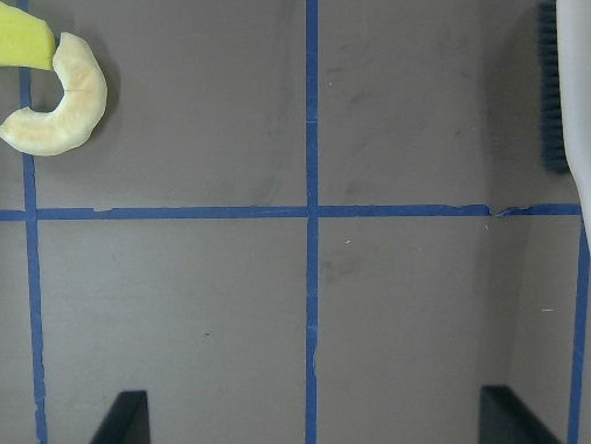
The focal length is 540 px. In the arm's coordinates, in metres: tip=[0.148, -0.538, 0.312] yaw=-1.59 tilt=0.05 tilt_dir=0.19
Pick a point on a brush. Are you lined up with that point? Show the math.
Brush: pixel (578, 105)
Where the gripper would land: (290, 255)
Error right in the picture ≈ 0.216 m
Error up in the picture ≈ 0.117 m
Picture right, in the arm's axes = (cos(yaw), sin(yaw)) = (cos(-1.59), sin(-1.59)) = (-0.019, -1.000)
Picture up, in the arm's axes = (-sin(yaw), cos(yaw)) = (1.000, -0.019)
Move = error right * picture right + error up * picture up = 0.216 * (-0.019, -1.000) + 0.117 * (1.000, -0.019) = (0.113, -0.218) m
New position = tip + move = (0.148, -0.538) + (0.113, -0.218) = (0.261, -0.756) m
Distance to move = sqrt(0.113^2 + (-0.218)^2) = 0.246 m
Lined up (within 0.02 m)? 0.246 >= 0.02, so no
